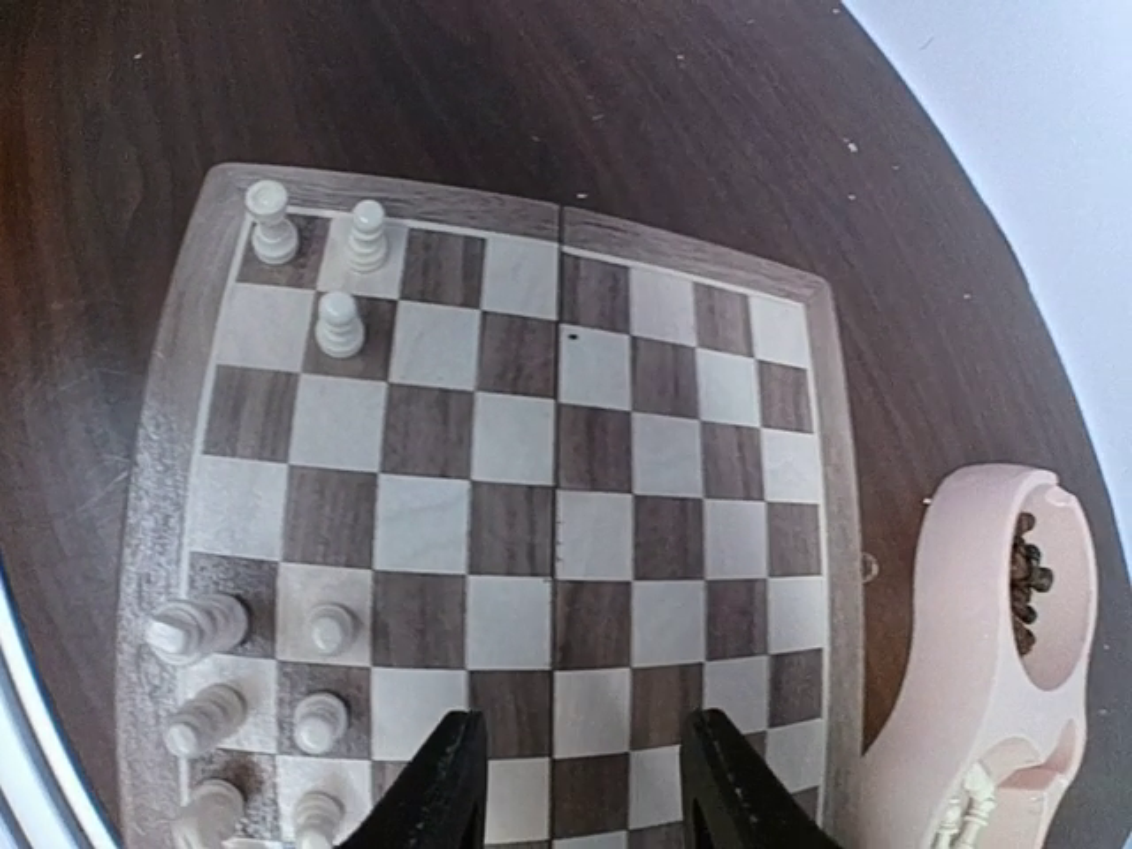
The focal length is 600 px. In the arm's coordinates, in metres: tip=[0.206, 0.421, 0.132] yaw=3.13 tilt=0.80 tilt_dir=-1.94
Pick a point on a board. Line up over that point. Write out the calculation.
Board: at (572, 487)
Going straight down, the gripper lands at: (484, 682)
Gap right in the picture ≈ 0.029 m
Gap up in the picture ≈ 0.065 m
Picture right, in the arm's axes = (cos(yaw), sin(yaw)) = (cos(3.13), sin(3.13)) = (-1.000, 0.012)
Picture up, in the arm's axes = (-sin(yaw), cos(yaw)) = (-0.012, -1.000)
Move = gap right × picture right + gap up × picture up = 0.029 × (-1.000, 0.012) + 0.065 × (-0.012, -1.000) = (-0.030, -0.065) m
Target = tip + move = (0.206, 0.421) + (-0.030, -0.065) = (0.176, 0.356) m
Distance to move = √((-0.030)² + (-0.065)²) = 0.072 m
Lined up before moving (within 0.02 m)? 0.072 ≥ 0.02, so no
